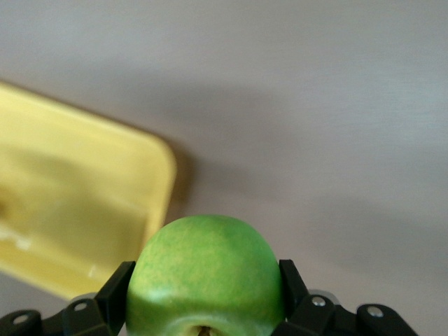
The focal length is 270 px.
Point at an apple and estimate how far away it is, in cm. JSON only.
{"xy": [206, 279], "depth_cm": 11.2}
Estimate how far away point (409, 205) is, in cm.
27.3
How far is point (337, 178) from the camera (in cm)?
28.2
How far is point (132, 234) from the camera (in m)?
0.356
